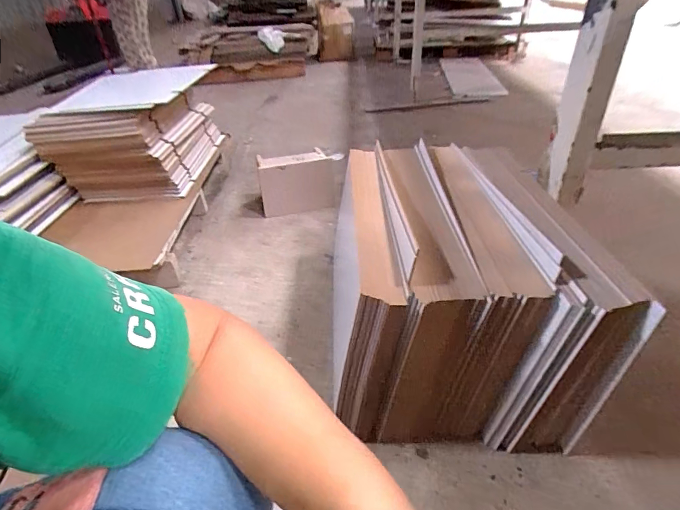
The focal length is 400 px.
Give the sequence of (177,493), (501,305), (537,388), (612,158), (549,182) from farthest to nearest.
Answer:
(549,182), (612,158), (537,388), (501,305), (177,493)

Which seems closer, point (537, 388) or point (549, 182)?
point (537, 388)

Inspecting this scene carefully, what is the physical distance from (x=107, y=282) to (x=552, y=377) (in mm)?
621

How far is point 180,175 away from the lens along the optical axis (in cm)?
142.4

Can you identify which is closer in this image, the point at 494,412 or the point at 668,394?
the point at 494,412

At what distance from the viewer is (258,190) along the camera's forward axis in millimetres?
1732

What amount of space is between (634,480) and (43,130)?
1631 millimetres

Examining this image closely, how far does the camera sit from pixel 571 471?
67.3cm

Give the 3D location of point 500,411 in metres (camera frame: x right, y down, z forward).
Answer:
(0.268, 0.263, 0.684)

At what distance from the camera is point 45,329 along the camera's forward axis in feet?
0.59

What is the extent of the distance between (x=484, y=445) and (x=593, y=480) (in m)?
0.17

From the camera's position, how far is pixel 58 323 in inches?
7.28

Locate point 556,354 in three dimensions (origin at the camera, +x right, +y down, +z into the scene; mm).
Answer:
(312, 144, 592)

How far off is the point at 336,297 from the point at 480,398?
18.53 inches

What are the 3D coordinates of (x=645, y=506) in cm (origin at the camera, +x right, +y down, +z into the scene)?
(46.4, 38.1, 62.4)

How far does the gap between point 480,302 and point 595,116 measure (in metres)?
0.36

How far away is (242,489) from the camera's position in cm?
25.0

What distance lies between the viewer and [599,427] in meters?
1.02

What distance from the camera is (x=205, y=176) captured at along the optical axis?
1614 millimetres

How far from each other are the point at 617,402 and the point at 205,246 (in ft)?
4.09

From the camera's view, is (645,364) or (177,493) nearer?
(177,493)

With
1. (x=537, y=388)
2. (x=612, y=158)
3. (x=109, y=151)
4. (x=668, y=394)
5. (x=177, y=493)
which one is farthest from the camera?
(x=109, y=151)

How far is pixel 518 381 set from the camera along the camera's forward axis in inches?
25.34
